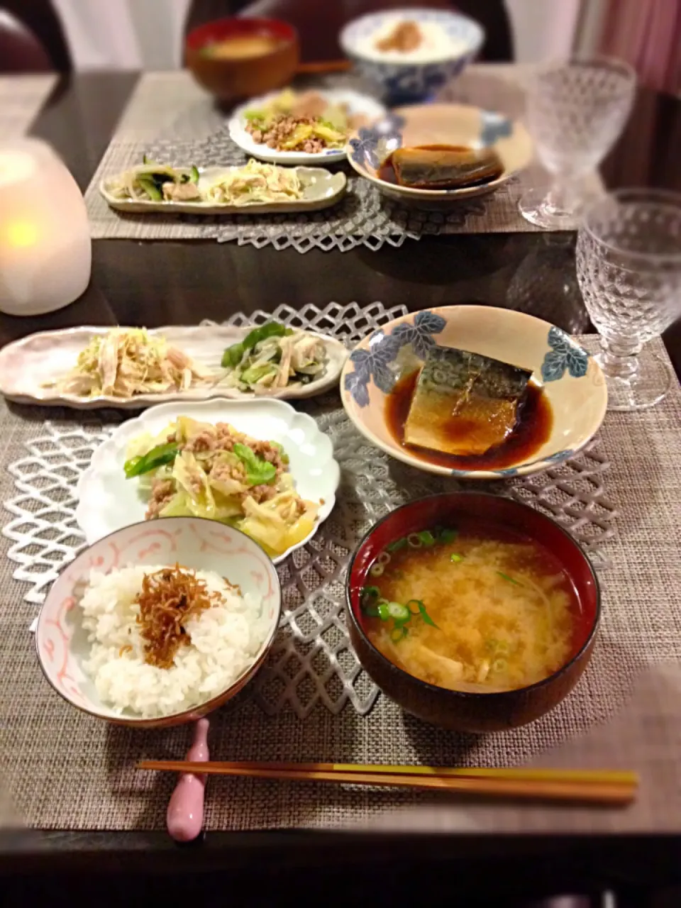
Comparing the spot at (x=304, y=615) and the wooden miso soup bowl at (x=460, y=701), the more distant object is the spot at (x=304, y=615).
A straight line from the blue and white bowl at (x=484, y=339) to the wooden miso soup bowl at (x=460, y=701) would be 26.3 cm long.
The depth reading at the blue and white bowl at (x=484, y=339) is 59.2 cm.
